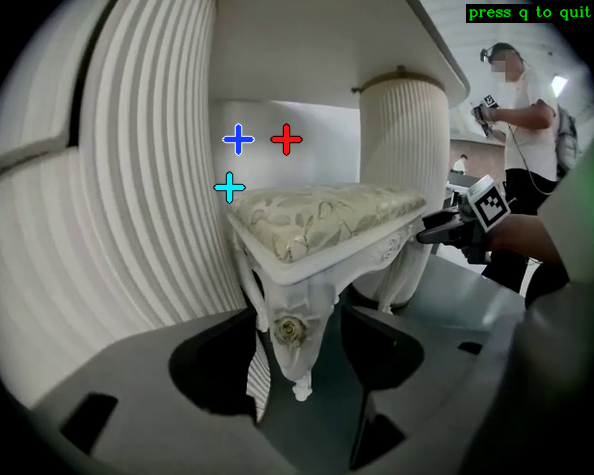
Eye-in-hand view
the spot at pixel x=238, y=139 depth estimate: 43.7 cm.
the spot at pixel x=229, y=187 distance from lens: 48.1 cm.
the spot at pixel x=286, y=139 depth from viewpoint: 52.4 cm.
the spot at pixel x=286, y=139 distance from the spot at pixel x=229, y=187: 29.8 cm.
